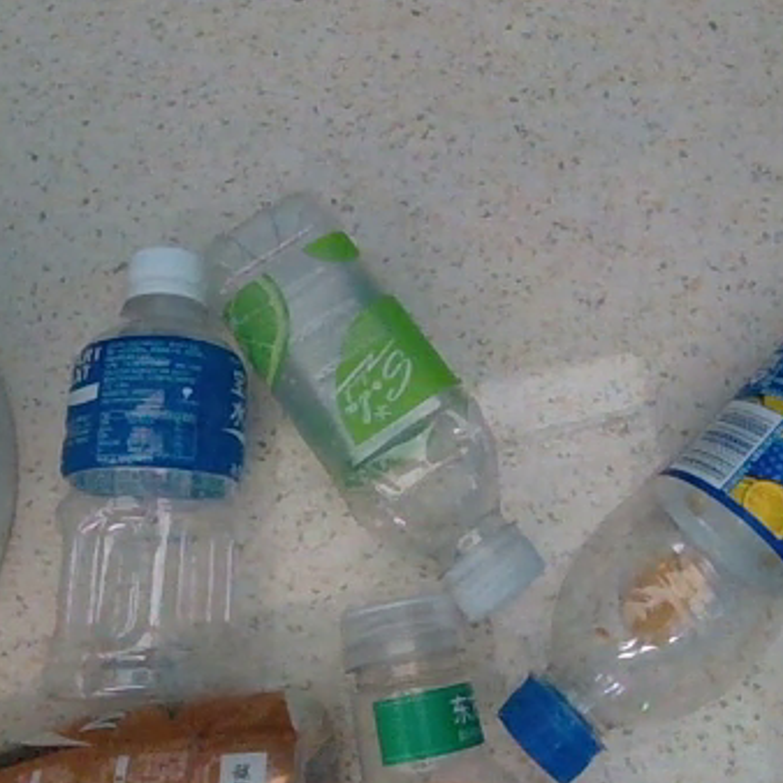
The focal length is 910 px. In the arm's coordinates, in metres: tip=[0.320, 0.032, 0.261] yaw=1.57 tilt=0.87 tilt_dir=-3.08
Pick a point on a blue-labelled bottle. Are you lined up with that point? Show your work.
Blue-labelled bottle: pixel (151, 443)
Spot straight below the gripper: (438, 683)
Gap right in the image: about -0.092 m
Gap up in the image: about 0.073 m
Image right, in the arm's axes = (cos(yaw), sin(yaw)) = (cos(1.57), sin(1.57)) = (0.001, 1.000)
Image up, in the arm's axes = (-sin(yaw), cos(yaw)) = (-1.000, 0.001)
Move = gap right * image right + gap up * image up = -0.092 * (0.001, 1.000) + 0.073 * (-1.000, 0.001) = (-0.073, -0.092) m
Target = tip + move = (0.320, 0.032) + (-0.073, -0.092) = (0.247, -0.060) m
Distance to move = sqrt((-0.073)^2 + (-0.092)^2) = 0.117 m
Lined up (within 0.02 m)? 0.117 >= 0.02, so no
